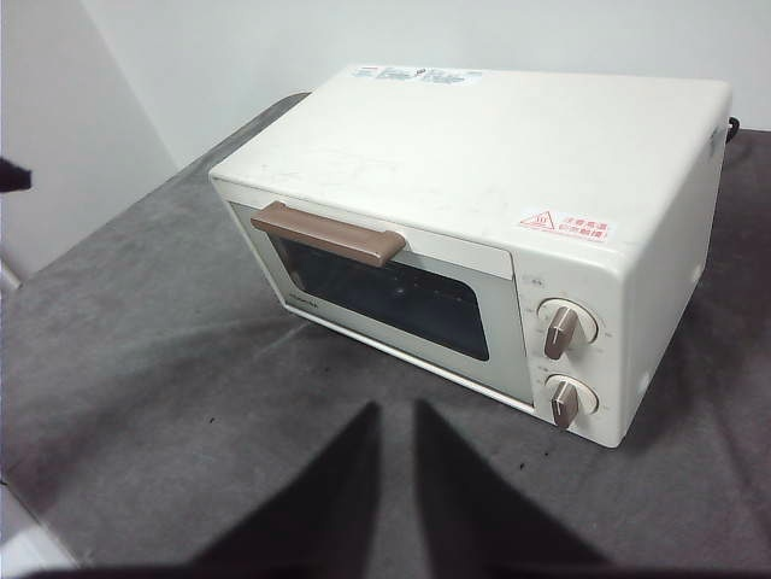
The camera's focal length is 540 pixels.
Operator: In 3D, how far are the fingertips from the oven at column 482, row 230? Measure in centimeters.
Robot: Roughly 21.8 cm
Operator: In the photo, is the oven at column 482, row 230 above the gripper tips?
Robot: Yes
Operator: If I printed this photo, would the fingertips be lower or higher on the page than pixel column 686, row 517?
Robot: Higher
